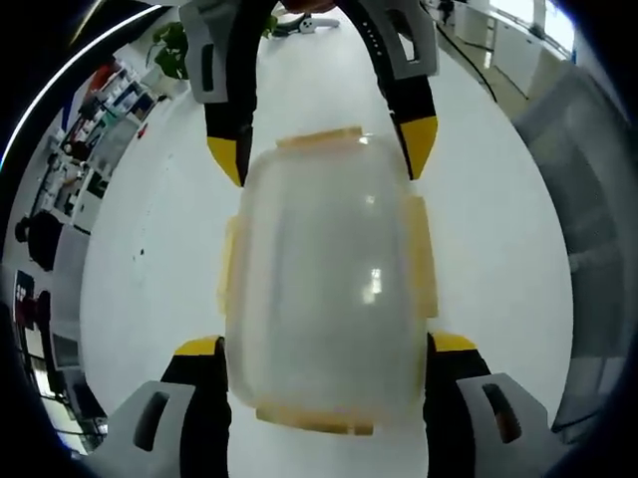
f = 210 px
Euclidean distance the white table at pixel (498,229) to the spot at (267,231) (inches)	8.5
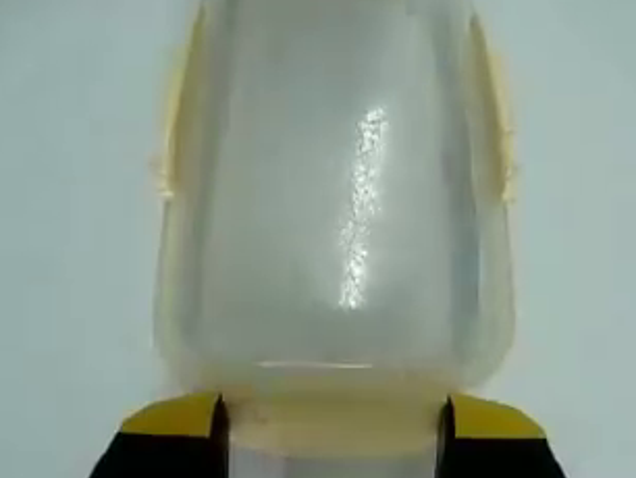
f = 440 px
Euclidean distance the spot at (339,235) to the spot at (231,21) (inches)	3.9
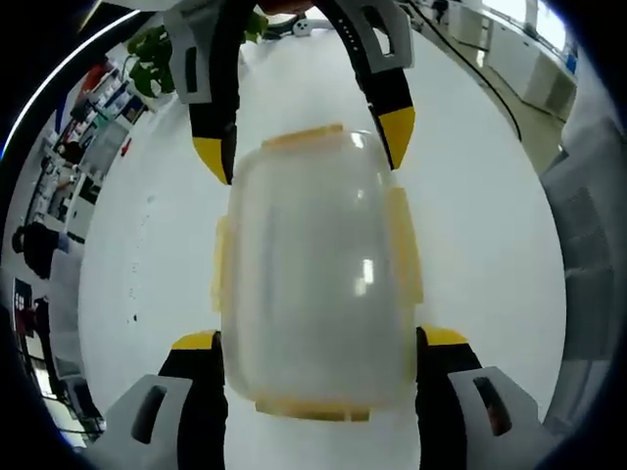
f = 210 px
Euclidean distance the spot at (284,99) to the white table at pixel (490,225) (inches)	12.6
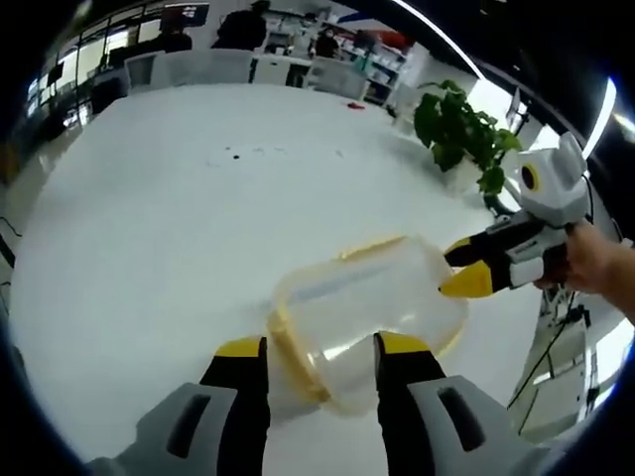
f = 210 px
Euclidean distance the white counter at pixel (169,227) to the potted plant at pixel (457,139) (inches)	24.4
